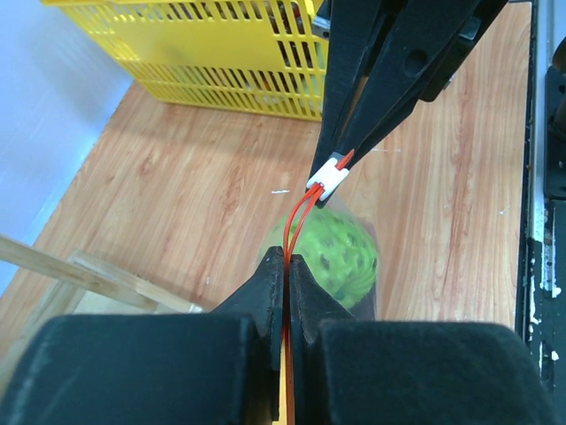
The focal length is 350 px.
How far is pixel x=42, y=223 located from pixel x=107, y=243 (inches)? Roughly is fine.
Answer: 7 in.
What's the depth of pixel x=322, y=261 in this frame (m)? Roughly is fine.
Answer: 0.19 m.
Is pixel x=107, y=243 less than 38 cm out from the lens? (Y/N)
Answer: N.
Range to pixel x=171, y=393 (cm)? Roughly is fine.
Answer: 3 cm.
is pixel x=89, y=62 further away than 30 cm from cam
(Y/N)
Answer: Y.
